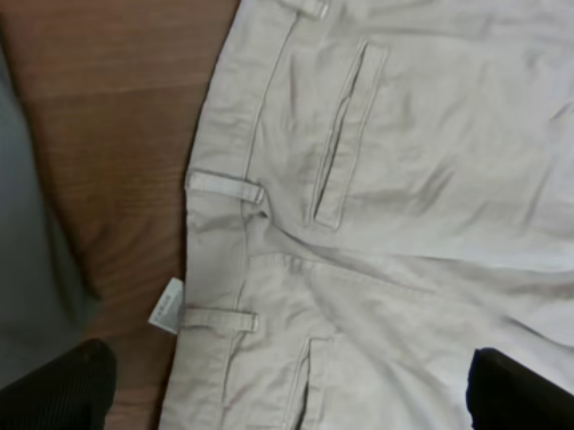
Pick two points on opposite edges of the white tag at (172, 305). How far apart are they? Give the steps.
True size ≈ 3.4 cm
Opposite edges: (162, 327), (183, 285)
Size in pixels = √((183 - 162)² + (327 - 285)²) = 47 px
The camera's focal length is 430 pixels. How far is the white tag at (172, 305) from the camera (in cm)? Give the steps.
Depth = focal length × true size / size in pixels = 430 × 3.4 / 47 = 31.1 cm
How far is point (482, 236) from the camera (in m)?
0.35
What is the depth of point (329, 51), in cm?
32.1
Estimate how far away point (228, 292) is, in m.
0.32
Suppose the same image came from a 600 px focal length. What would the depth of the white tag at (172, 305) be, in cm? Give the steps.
Depth = focal length × true size / size in pixels = 600 × 3.4 / 47 = 43.4 cm
